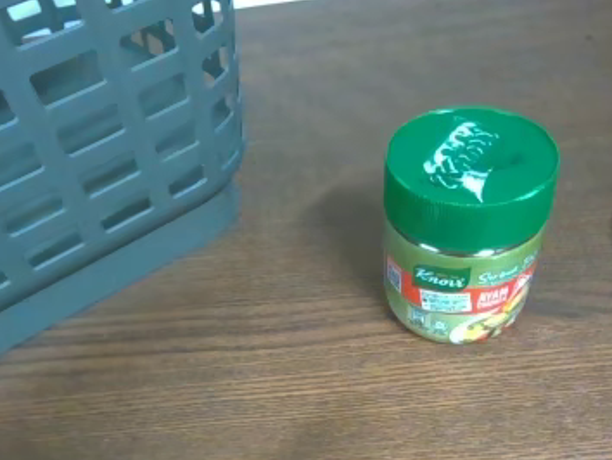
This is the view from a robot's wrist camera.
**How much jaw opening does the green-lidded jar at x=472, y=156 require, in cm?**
Roughly 6.0 cm.

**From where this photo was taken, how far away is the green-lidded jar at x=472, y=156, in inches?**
Roughly 8.6 in.

